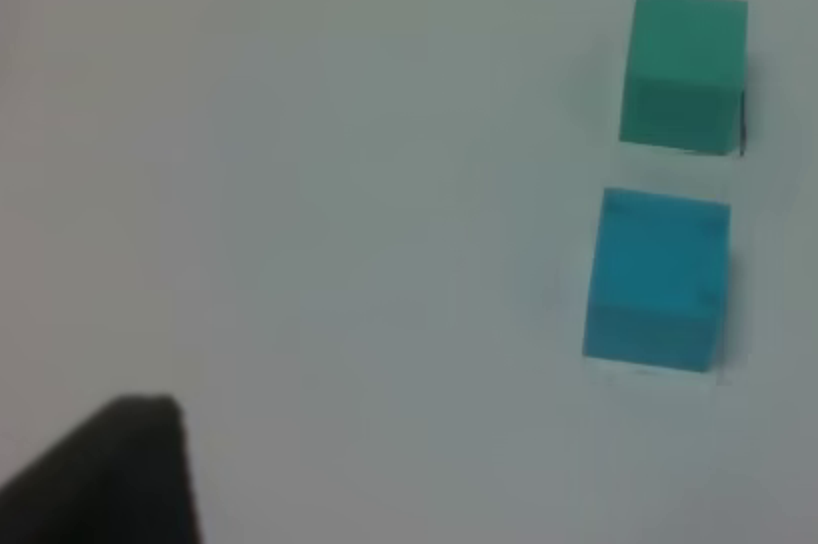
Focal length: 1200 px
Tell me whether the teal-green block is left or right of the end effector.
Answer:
Right.
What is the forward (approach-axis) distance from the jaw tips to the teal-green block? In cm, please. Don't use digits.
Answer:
Twenty-eight centimetres.
